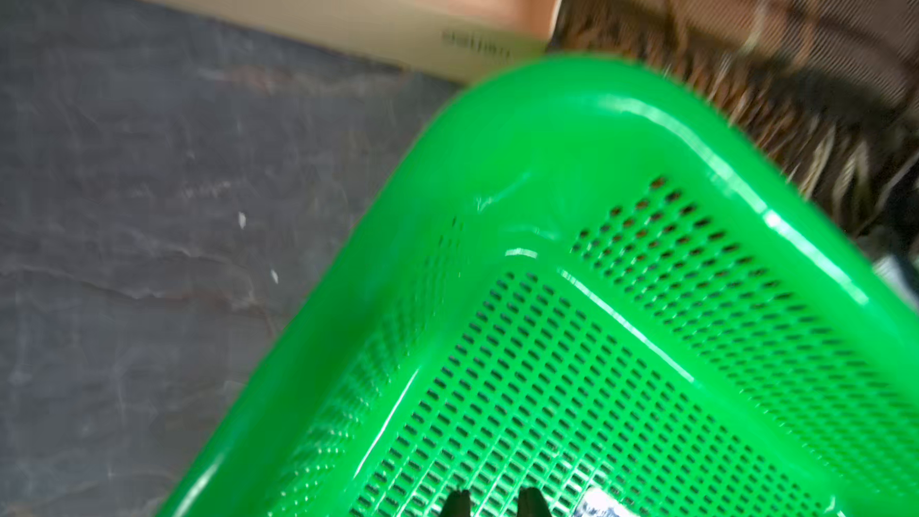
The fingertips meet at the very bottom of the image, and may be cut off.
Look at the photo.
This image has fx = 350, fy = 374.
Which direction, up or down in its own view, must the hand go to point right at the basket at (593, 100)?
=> In the camera picture, the vertical way to aim at the basket at (593, 100) is up.
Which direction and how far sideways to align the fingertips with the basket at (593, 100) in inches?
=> I need to move sideways to line up with the basket at (593, 100), and the move is 1.1 inches right.
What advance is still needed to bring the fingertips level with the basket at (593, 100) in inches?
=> The forward distance from the fingertips along the tool axis to the basket at (593, 100) is 1.9 inches.
